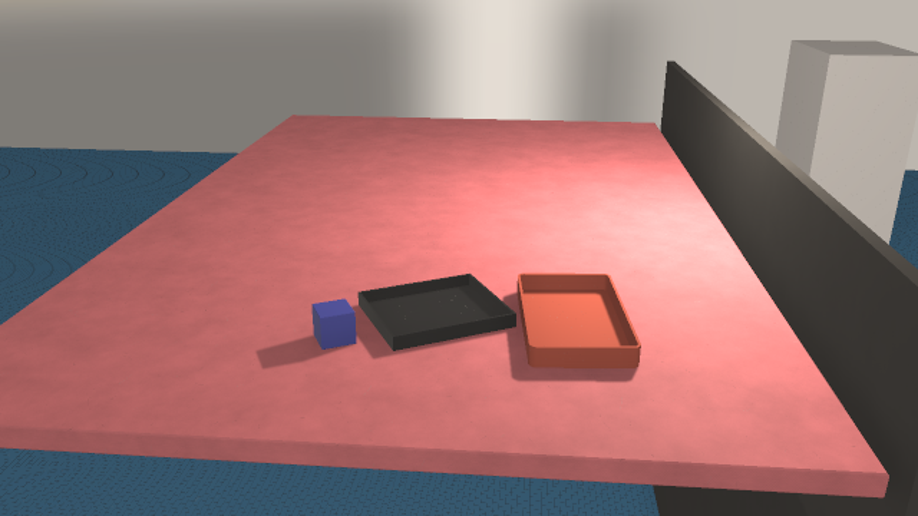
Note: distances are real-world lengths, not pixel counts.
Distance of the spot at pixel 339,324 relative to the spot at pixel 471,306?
21.1 centimetres

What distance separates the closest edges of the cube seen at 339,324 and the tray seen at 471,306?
3.7 centimetres

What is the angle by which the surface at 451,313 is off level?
0°

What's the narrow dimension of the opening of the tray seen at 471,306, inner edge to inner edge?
14.7 centimetres

